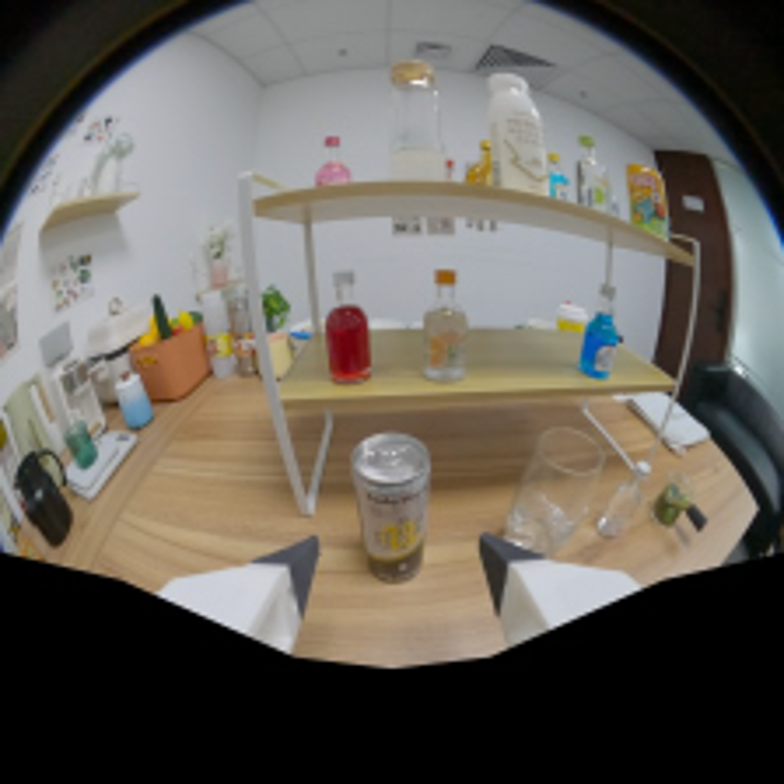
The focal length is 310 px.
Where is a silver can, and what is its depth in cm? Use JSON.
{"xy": [390, 509], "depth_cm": 19.7}
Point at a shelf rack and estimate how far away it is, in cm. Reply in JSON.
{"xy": [463, 376], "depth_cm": 27.9}
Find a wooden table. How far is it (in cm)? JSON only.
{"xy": [211, 498], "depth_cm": 34.5}
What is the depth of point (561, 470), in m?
0.19
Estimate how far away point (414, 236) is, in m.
1.80
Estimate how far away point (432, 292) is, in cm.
198.4
